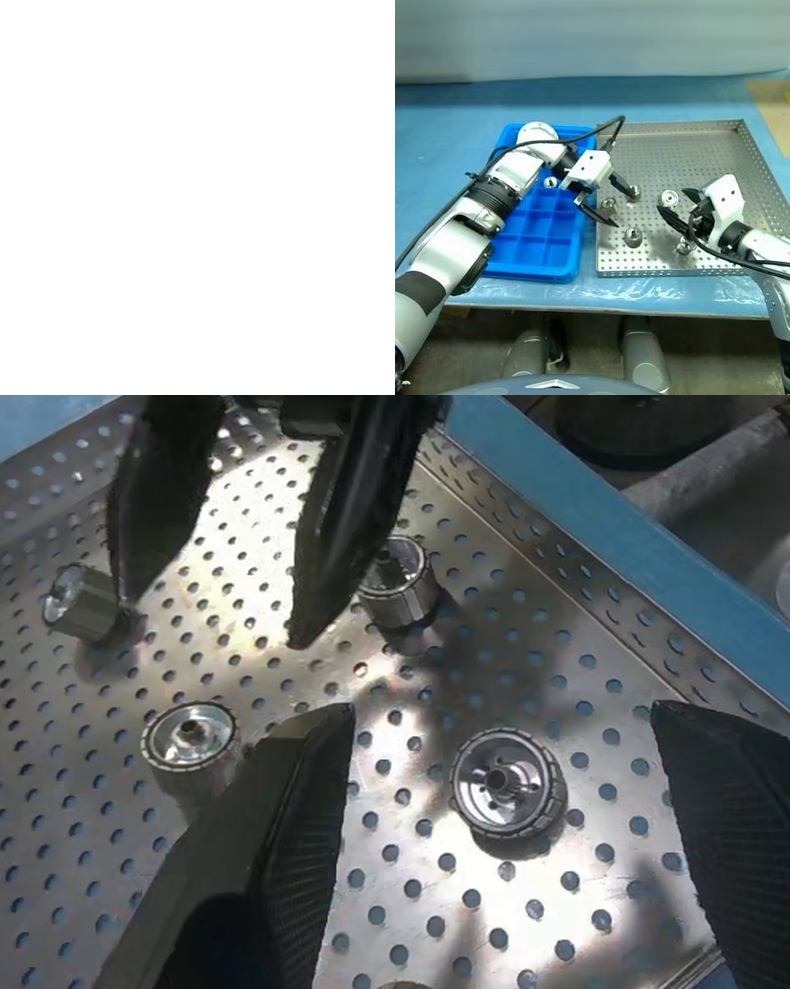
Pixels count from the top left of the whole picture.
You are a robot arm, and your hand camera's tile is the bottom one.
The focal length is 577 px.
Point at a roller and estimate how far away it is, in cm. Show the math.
Location: (508, 781)
Edge pixels: (471, 739), (541, 833)
Span in the image = sqrt((541 - 471)^2 + (833 - 739)^2) = 117 px
Actual span: about 4.0 cm
Distance from the camera = focal length * actual span / span in the image = 577 * 4.0 / 117 = 19.7 cm
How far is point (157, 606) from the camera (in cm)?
28.6
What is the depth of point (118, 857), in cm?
22.3
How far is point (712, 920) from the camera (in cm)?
8.3
